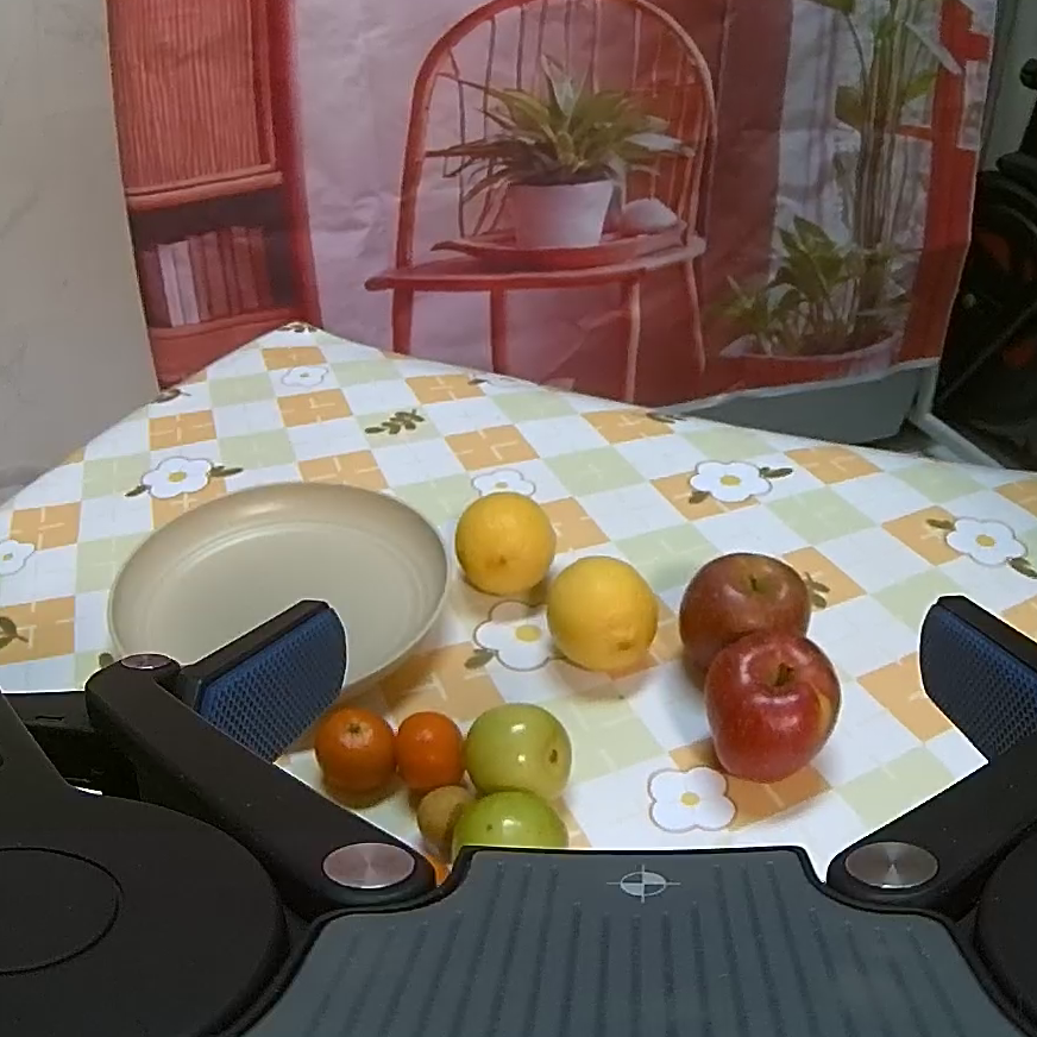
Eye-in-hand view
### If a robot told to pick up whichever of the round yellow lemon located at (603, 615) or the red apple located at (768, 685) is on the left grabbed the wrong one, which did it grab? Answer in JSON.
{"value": "the red apple"}

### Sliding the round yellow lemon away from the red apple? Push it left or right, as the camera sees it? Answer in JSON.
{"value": "left"}

